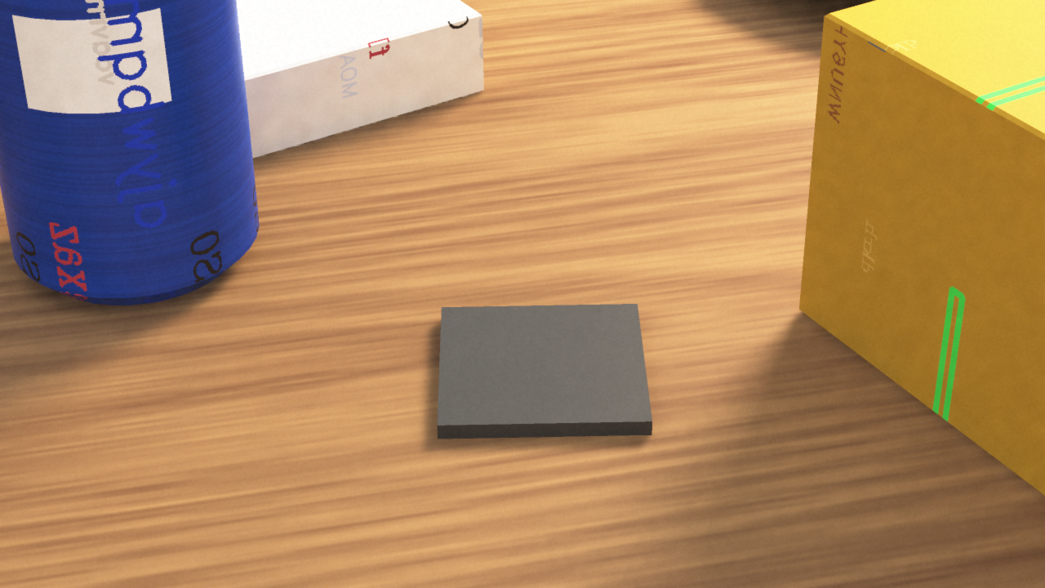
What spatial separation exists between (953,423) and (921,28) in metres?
0.087

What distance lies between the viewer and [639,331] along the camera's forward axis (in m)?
0.436

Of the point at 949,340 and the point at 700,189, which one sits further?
the point at 700,189

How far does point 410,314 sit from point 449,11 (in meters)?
0.124

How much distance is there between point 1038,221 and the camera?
0.366 meters

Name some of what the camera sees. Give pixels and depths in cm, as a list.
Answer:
- tile (542,371): 42.2 cm

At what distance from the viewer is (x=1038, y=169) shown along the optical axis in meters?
0.361

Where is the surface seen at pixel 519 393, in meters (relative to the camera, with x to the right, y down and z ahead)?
(-0.001, 0.022, 0.416)

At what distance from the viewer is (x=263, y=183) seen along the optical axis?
50.6 cm

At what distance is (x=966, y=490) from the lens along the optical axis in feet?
1.283

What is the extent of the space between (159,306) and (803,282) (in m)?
0.158

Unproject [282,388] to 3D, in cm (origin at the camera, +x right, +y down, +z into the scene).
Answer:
(-5.5, 2.2, 42.5)

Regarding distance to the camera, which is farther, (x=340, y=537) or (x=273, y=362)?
(x=273, y=362)

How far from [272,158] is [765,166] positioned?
0.138 meters

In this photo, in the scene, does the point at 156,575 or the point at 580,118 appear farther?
the point at 580,118

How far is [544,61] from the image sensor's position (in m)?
0.568

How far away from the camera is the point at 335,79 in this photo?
519 mm

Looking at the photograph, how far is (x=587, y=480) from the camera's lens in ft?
1.296
